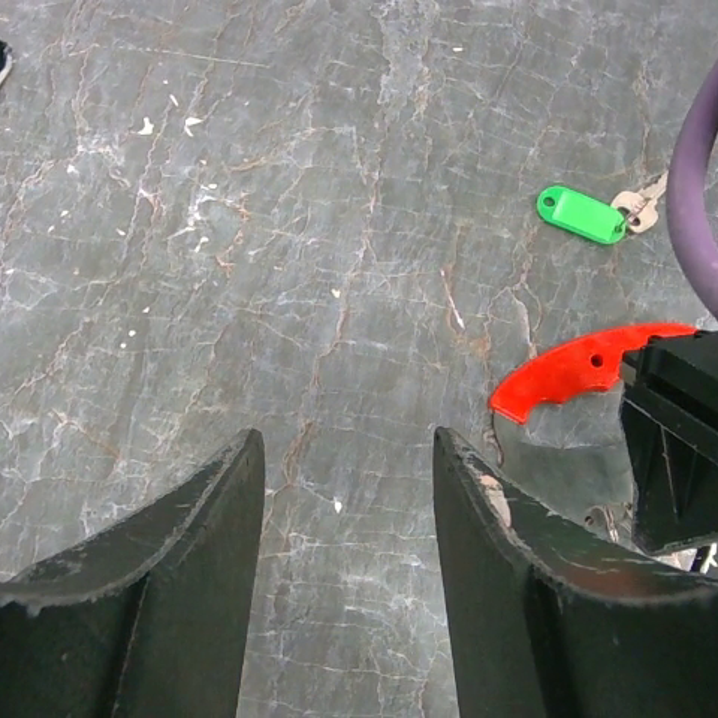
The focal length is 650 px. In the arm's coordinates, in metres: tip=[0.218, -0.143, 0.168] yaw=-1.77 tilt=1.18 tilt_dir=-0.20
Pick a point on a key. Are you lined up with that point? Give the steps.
Key: pixel (636, 202)
Spot straight below the gripper: (348, 500)
Offset right in the image ≈ 0.158 m
Offset up in the image ≈ 0.158 m
Image right, in the arm's axes = (cos(yaw), sin(yaw)) = (cos(-1.77), sin(-1.77)) = (-0.198, -0.980)
Image up, in the arm's axes = (-sin(yaw), cos(yaw)) = (0.980, -0.198)
Move = offset right · image right + offset up · image up = 0.158 · (-0.198, -0.980) + 0.158 · (0.980, -0.198) = (0.124, -0.186) m
New position = tip + move = (0.218, -0.143) + (0.124, -0.186) = (0.342, -0.329) m
Length of the move = √(0.124² + (-0.186)²) = 0.224 m
Lined up (within 0.02 m)? 0.224 ≥ 0.02, so no
